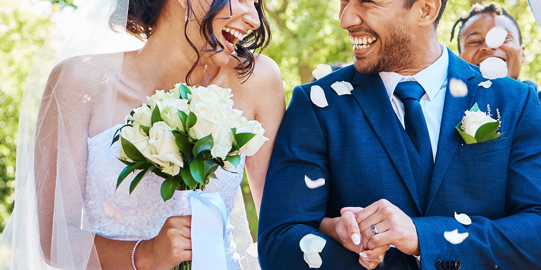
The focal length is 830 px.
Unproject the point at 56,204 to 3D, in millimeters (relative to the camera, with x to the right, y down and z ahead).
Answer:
(-777, 255, 3028)

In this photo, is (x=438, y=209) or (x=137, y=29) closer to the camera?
(x=438, y=209)

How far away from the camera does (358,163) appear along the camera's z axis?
2811mm

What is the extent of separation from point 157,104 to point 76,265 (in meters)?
0.68

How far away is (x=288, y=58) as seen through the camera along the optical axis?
11.7 m

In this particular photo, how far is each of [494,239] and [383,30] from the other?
0.88 m

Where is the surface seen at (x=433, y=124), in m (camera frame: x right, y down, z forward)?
(0.57, -0.04, 2.92)

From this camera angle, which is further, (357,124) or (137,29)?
(137,29)

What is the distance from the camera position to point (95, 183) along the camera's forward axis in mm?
3124

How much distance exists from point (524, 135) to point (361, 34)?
684mm

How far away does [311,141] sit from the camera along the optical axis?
288cm

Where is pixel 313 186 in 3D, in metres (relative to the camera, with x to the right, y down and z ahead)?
(0.14, 0.17, 2.81)

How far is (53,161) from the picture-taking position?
3.12m

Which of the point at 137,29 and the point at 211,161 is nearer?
the point at 211,161

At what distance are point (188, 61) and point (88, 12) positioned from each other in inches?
18.2

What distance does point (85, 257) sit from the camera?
2.99 metres

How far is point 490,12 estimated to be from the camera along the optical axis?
15.4ft

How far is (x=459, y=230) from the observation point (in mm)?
2605

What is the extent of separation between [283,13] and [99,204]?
9.40 m

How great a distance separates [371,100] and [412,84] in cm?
16

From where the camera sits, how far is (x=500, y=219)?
8.89 ft
